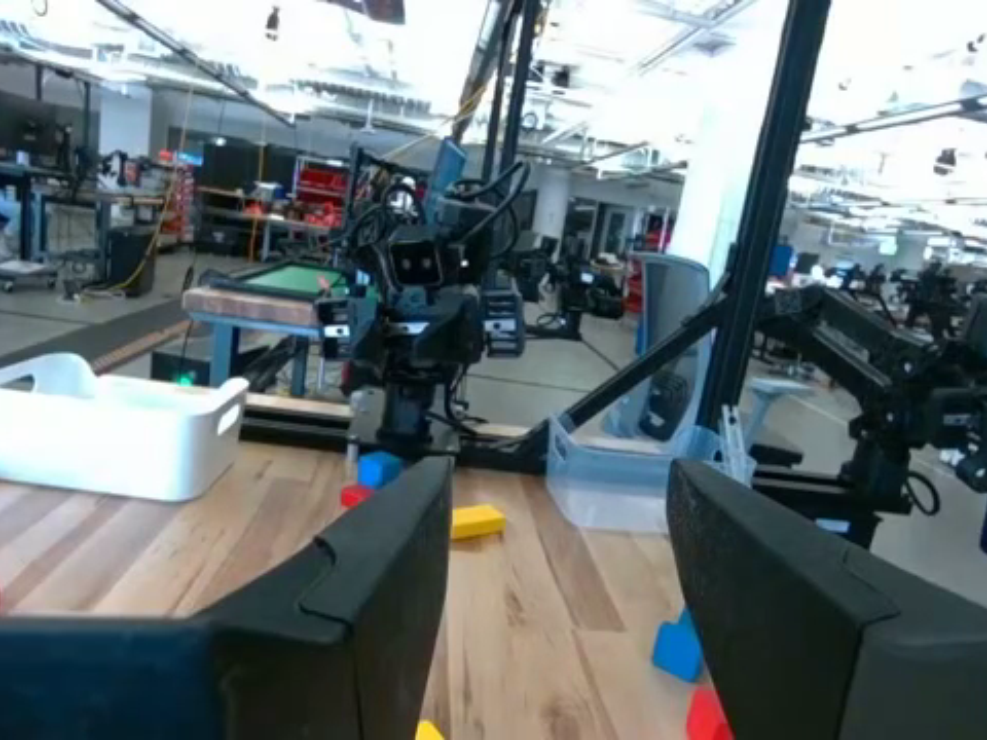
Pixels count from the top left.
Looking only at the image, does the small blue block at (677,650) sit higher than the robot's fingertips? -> no
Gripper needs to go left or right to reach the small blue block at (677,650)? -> right
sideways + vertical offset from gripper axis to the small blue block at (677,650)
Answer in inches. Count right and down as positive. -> [3.9, 10.4]
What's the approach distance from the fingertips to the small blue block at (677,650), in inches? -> 10.0
